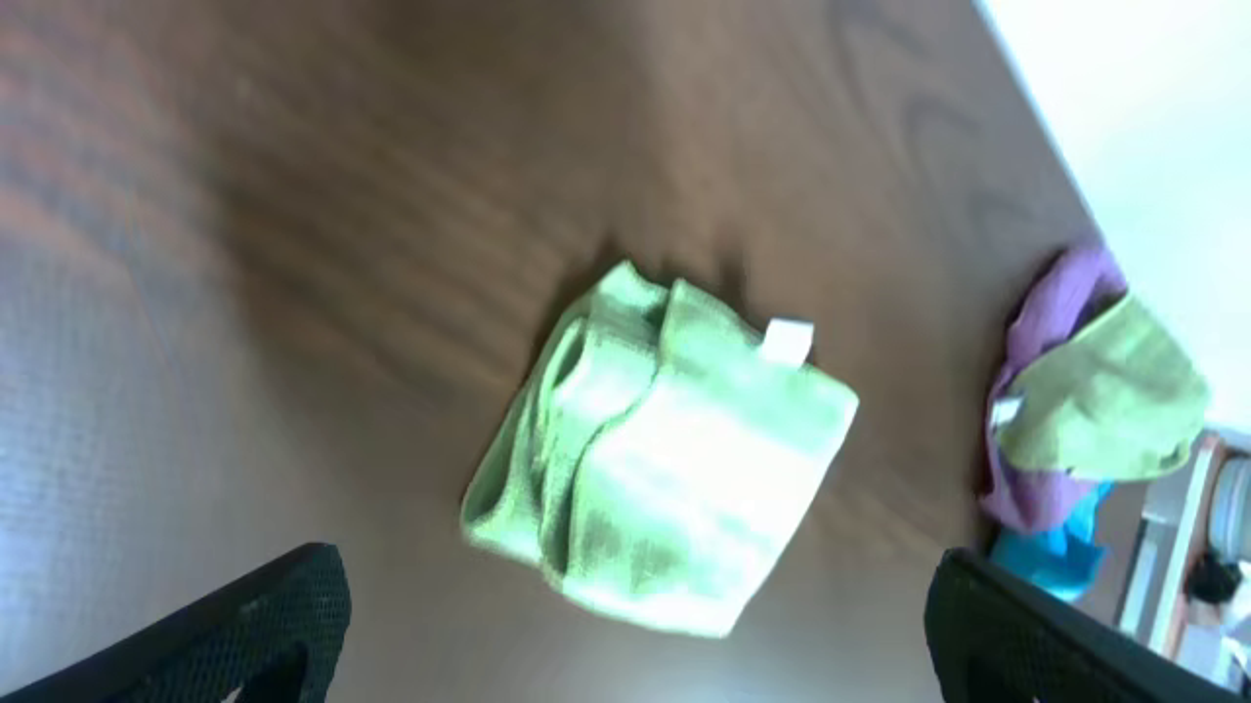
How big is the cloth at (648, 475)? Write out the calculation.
Actual size ~ 12.6 cm
Endpoints: (576, 602), (738, 319)
Apparent size = sqrt((738 - 576)**2 + (602 - 319)**2) = 326 px
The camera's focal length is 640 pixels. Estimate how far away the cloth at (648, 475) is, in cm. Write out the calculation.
Distance = focal length * actual size / apparent size = 640 * 12.6 / 326 = 24.7 cm
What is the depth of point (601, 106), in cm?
24.3
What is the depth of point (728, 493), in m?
0.259
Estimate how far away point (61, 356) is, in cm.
15.7
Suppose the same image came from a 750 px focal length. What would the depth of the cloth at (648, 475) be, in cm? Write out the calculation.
Distance = focal length * actual size / apparent size = 750 * 12.6 / 326 = 29.0 cm
